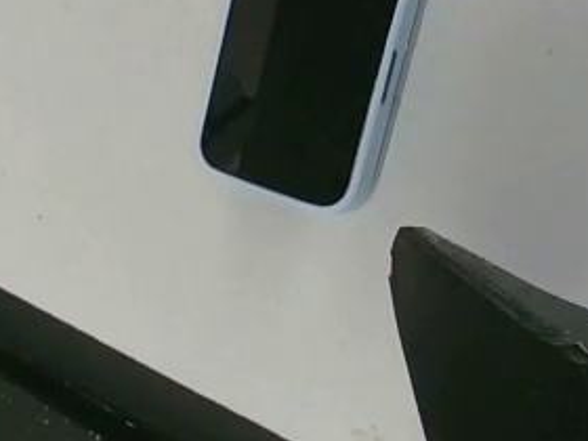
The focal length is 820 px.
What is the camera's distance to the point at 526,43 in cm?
27.2

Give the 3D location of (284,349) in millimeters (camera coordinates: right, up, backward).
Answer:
(-5, -49, -323)

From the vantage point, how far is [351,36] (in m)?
0.291

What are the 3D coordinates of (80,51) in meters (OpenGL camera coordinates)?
(-0.100, 0.079, -0.371)

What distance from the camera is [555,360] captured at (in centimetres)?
9.5

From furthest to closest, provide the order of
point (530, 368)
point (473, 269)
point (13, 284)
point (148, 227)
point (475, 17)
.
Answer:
point (13, 284)
point (148, 227)
point (475, 17)
point (473, 269)
point (530, 368)

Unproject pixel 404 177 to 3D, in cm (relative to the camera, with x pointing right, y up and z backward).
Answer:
(3.7, 1.5, -29.5)

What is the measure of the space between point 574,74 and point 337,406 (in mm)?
141

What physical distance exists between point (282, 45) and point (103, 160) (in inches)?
4.32

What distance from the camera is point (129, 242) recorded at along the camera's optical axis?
0.361 m

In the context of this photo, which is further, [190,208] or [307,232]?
[190,208]

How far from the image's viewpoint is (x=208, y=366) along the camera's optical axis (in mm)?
342

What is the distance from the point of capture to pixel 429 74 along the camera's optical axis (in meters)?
0.288

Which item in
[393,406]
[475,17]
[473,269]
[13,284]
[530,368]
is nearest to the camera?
[530,368]

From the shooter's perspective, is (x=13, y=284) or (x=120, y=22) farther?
(x=13, y=284)

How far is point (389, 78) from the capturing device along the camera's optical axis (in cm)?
28.8

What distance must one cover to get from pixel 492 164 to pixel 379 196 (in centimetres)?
4.1

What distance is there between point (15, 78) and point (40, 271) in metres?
0.098

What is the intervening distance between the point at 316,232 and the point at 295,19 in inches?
3.11

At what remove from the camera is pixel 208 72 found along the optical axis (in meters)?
0.335

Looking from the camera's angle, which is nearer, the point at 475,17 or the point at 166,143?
the point at 475,17

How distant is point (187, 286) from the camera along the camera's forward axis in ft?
1.135

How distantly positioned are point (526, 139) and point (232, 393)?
0.495 ft
